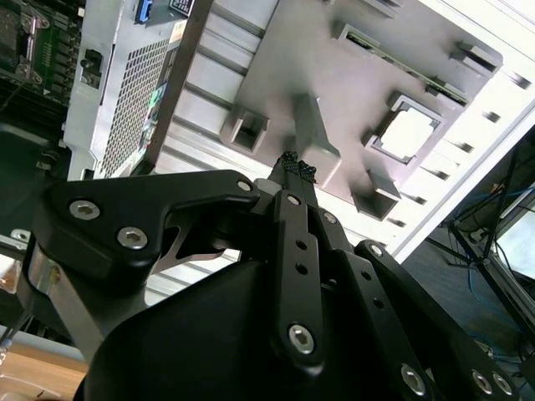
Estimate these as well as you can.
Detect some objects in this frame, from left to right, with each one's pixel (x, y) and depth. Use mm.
green circuit board: [39, 44], 310 mm
green circuit board: [353, 37], 293 mm

